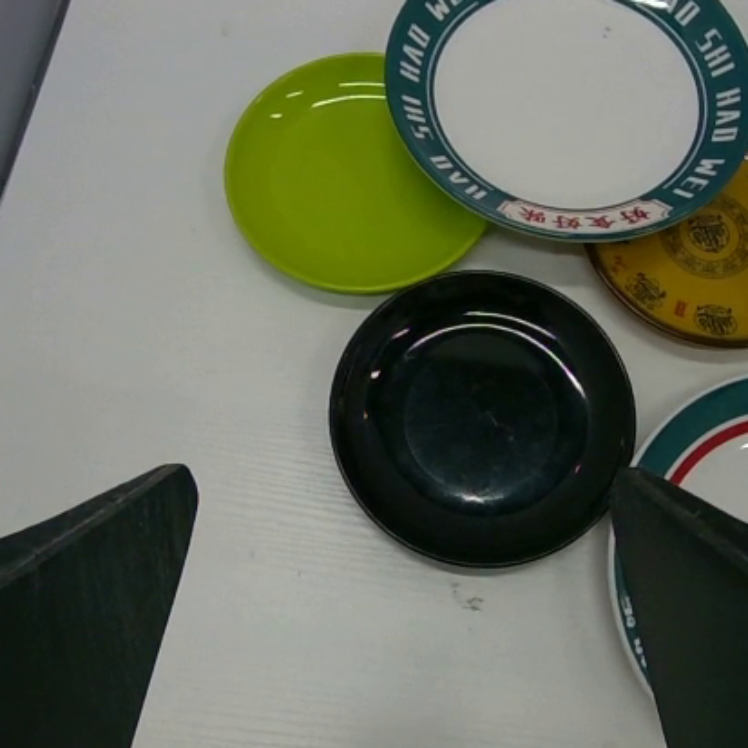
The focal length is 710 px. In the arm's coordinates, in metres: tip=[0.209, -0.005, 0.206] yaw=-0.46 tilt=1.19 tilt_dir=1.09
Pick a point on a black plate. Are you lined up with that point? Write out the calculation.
Black plate: pixel (482, 415)
Going straight down, the gripper lands at: (407, 560)
Error right in the image ≈ 0.036 m
Error up in the image ≈ 0.071 m
Image right, in the arm's axes = (cos(yaw), sin(yaw)) = (cos(-0.46), sin(-0.46)) = (0.896, -0.444)
Image up, in the arm's axes = (-sin(yaw), cos(yaw)) = (0.444, 0.896)
Move = error right × image right + error up × image up = 0.036 × (0.896, -0.444) + 0.071 × (0.444, 0.896) = (0.064, 0.048) m
Goal = tip + move = (0.209, -0.005) + (0.064, 0.048) = (0.273, 0.043) m
Distance to move = √(0.064² + 0.048²) = 0.080 m
Lined up (within 0.02 m)? 0.080 ≥ 0.02, so no
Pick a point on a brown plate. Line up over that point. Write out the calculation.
Brown plate: pixel (718, 270)
Going straight down, the gripper lands at: (407, 560)
Error right in the image ≈ 0.167 m
Error up in the image ≈ 0.154 m
Image right, in the arm's axes = (cos(yaw), sin(yaw)) = (cos(-0.46), sin(-0.46)) = (0.896, -0.444)
Image up, in the arm's axes = (-sin(yaw), cos(yaw)) = (0.444, 0.896)
Move = error right × image right + error up × image up = 0.167 × (0.896, -0.444) + 0.154 × (0.444, 0.896) = (0.218, 0.064) m
Goal = tip + move = (0.209, -0.005) + (0.218, 0.064) = (0.427, 0.059) m
Distance to move = √(0.218² + 0.064²) = 0.227 m
Already lined up (within 0.02 m)? 0.227 ≥ 0.02, so no
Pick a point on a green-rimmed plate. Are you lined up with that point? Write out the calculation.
Green-rimmed plate: pixel (573, 80)
Going straight down, the gripper lands at: (407, 560)
Error right in the image ≈ 0.089 m
Error up in the image ≈ 0.260 m
Image right, in the arm's axes = (cos(yaw), sin(yaw)) = (cos(-0.46), sin(-0.46)) = (0.896, -0.444)
Image up, in the arm's axes = (-sin(yaw), cos(yaw)) = (0.444, 0.896)
Move = error right × image right + error up × image up = 0.089 × (0.896, -0.444) + 0.260 × (0.444, 0.896) = (0.195, 0.193) m
Goal = tip + move = (0.209, -0.005) + (0.195, 0.193) = (0.404, 0.188) m
Distance to move = √(0.195² + 0.193²) = 0.274 m
Lined up (within 0.02 m)? 0.274 ≥ 0.02, so no
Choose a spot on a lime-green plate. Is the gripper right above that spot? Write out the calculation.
Lime-green plate: pixel (337, 171)
Going straight down, the gripper lands at: (407, 560)
Error right in the image ≈ -0.042 m
Error up in the image ≈ 0.213 m
Image right, in the arm's axes = (cos(yaw), sin(yaw)) = (cos(-0.46), sin(-0.46)) = (0.896, -0.444)
Image up, in the arm's axes = (-sin(yaw), cos(yaw)) = (0.444, 0.896)
Move = error right × image right + error up × image up = -0.042 × (0.896, -0.444) + 0.213 × (0.444, 0.896) = (0.057, 0.209) m
Goal = tip + move = (0.209, -0.005) + (0.057, 0.209) = (0.266, 0.204) m
Distance to move = √(0.057² + 0.209²) = 0.217 m
Lined up (within 0.02 m)? 0.217 ≥ 0.02, so no
